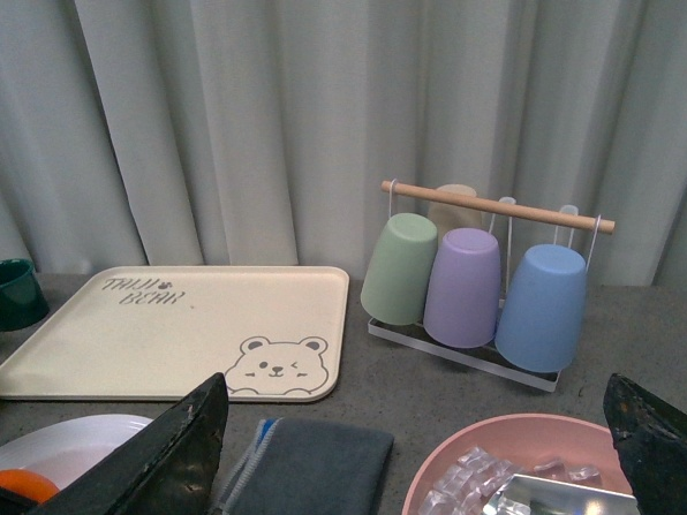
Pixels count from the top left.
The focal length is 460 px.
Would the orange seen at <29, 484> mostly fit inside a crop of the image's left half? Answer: Yes.
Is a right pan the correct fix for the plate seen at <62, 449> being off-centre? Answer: No.
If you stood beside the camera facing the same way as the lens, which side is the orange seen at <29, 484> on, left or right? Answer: Left.
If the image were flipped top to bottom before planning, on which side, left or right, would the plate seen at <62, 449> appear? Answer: Left.
